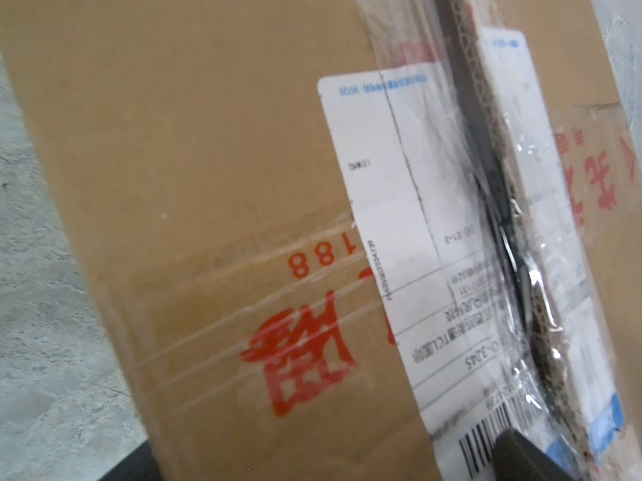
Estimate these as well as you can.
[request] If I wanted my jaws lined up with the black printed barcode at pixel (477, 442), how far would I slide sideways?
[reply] Looks like 0.040 m right.
